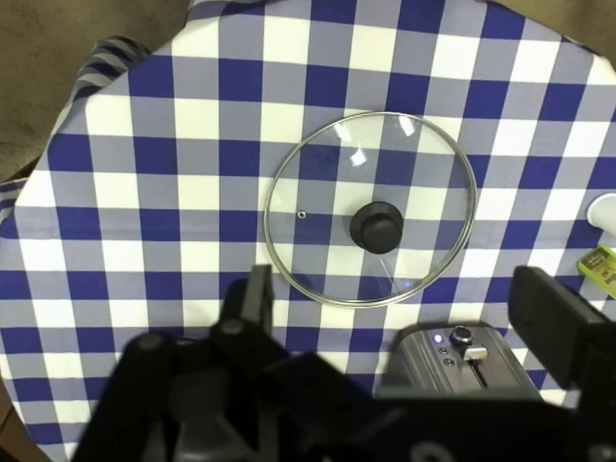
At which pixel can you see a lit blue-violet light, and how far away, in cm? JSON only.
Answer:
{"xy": [438, 339], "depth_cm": 62.0}

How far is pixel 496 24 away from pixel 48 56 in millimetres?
1168

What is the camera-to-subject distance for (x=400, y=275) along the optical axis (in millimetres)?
599

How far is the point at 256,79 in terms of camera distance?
0.479 meters

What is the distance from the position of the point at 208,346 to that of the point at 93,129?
17.39 inches

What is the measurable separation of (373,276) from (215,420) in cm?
49.5

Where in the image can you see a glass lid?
(369, 209)

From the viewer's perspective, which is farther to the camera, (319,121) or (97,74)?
(97,74)

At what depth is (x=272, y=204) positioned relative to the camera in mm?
540

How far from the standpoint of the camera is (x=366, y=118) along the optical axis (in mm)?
507

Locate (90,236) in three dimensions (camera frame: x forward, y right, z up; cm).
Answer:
(53.4, -24.9, -0.6)

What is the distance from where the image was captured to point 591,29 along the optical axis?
1.393 m

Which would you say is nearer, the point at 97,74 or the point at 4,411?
the point at 97,74

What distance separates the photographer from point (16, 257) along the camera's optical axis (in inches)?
21.07

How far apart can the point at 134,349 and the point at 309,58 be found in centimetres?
42.5

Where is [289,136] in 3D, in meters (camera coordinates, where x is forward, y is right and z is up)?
(0.508, -0.021, 0.102)

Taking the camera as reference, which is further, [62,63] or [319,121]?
[62,63]

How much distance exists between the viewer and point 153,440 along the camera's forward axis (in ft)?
0.267

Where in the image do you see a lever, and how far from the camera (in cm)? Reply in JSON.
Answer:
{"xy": [473, 351], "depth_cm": 59.2}

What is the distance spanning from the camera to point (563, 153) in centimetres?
55.3
